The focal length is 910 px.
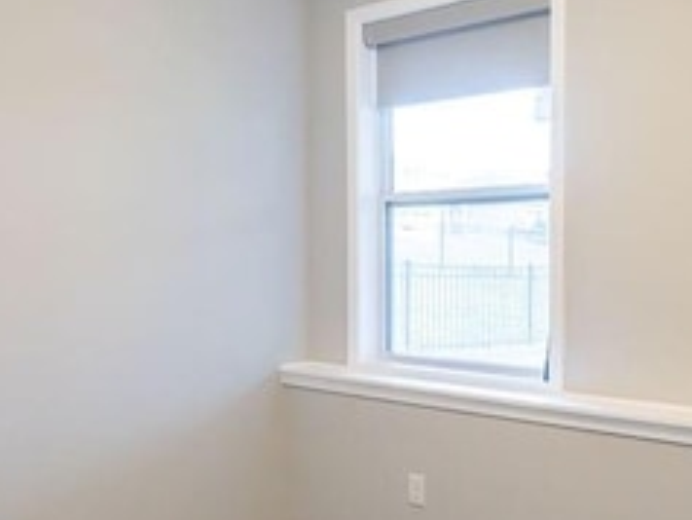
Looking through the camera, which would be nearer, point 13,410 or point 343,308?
point 13,410

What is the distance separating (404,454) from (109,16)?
193 centimetres

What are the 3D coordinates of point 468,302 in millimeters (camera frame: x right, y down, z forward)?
(478, 171, 3618)

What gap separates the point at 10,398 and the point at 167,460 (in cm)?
72

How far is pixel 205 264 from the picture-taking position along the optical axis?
11.7ft

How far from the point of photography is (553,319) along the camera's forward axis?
10.4 ft

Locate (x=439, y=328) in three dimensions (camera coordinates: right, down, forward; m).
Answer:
(0.38, 0.29, 3.75)

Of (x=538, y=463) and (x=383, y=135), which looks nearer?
(x=538, y=463)

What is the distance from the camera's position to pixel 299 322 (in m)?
3.97

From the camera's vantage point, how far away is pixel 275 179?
386 centimetres

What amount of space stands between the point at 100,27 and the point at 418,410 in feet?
5.88

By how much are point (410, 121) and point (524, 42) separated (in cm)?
66

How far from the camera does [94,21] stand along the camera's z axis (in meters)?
3.18

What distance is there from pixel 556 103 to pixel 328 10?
120cm

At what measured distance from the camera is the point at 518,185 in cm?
342

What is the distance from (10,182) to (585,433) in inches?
80.0

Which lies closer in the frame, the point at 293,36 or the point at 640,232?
the point at 640,232

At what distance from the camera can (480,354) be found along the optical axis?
356 centimetres

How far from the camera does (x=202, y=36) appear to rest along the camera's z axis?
355cm

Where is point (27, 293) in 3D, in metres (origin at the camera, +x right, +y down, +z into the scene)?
(-1.06, 0.11, 2.99)

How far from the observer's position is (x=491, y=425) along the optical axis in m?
3.20
